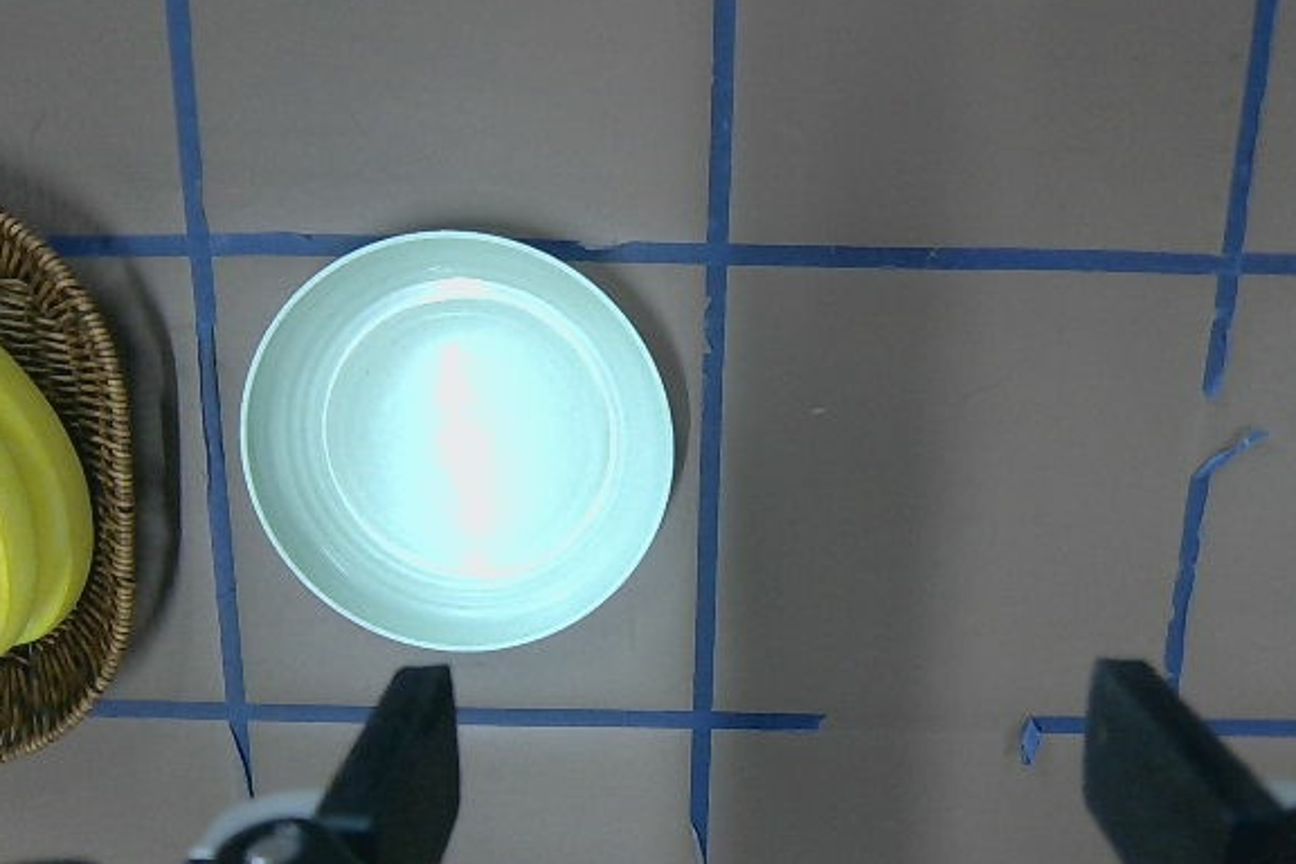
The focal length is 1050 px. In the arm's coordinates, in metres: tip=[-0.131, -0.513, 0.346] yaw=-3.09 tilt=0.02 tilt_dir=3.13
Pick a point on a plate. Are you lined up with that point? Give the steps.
Plate: pixel (457, 444)
Going straight down, the gripper lands at: (721, 366)
Gap right in the picture ≈ -0.125 m
Gap up in the picture ≈ -0.034 m
Picture right, in the arm's axes = (cos(yaw), sin(yaw)) = (cos(-3.09), sin(-3.09)) = (-0.999, -0.052)
Picture up, in the arm's axes = (-sin(yaw), cos(yaw)) = (0.052, -0.999)
Move = gap right × picture right + gap up × picture up = -0.125 × (-0.999, -0.052) + (-0.034) × (0.052, -0.999) = (0.123, 0.040) m
New position = tip + move = (-0.131, -0.513) + (0.123, 0.040) = (-0.008, -0.473) m
Length of the move = √(0.123² + 0.040²) = 0.129 m
Lined up (within 0.02 m)? 0.129 ≥ 0.02, so no
